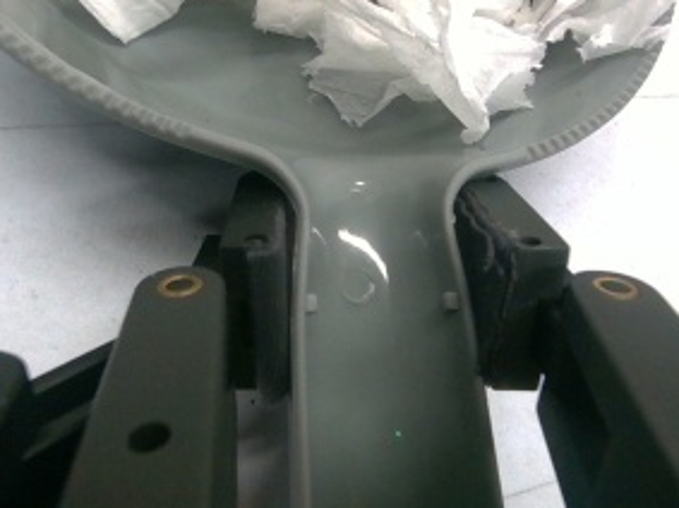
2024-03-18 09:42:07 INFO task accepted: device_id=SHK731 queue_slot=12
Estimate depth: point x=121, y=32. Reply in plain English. I'd estimate 4.1 inches.
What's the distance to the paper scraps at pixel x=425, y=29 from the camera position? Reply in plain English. 4.2 inches or so.
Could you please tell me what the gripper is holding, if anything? The gripper is holding the handle of a grey plastic dustpan.
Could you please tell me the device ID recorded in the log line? SHK731
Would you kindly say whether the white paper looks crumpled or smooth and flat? Most of the white paper looks crumpled and torn.
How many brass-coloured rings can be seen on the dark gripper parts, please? There are two brass-coloured rings.
